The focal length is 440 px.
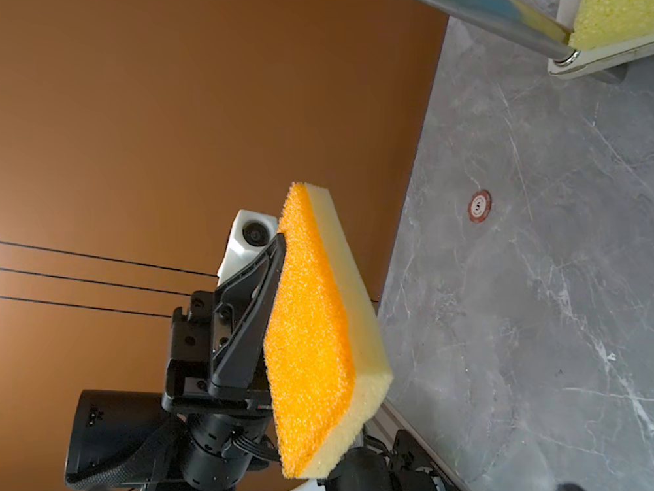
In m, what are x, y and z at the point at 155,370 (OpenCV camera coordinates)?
(-0.277, 0.190, 0.713)

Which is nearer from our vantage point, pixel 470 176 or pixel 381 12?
pixel 470 176

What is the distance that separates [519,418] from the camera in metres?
0.450

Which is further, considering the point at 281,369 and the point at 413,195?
the point at 413,195

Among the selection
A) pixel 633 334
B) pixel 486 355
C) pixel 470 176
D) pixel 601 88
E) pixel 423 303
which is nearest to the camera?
pixel 633 334

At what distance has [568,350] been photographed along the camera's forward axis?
41.4 cm

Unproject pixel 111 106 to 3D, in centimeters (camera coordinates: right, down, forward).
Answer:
(-30.1, -18.1, 62.4)

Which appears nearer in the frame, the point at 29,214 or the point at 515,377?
the point at 515,377

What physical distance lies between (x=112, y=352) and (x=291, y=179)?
0.378m

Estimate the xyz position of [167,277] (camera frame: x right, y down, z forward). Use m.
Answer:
(-0.250, 0.048, 0.693)

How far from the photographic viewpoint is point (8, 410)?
0.650m

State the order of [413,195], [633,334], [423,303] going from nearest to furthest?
[633,334], [423,303], [413,195]

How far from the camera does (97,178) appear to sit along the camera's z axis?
24.99 inches

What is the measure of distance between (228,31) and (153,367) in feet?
1.644

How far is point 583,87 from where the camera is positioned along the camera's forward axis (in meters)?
0.449

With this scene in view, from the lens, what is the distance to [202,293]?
0.284 metres

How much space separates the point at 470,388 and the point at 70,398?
589mm

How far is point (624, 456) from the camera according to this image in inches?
13.83

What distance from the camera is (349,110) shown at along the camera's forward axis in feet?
2.423

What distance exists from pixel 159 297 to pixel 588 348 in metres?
0.584

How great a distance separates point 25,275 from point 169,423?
0.462 meters

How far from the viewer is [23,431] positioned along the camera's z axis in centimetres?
66.2

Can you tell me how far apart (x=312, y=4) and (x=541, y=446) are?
0.638 m
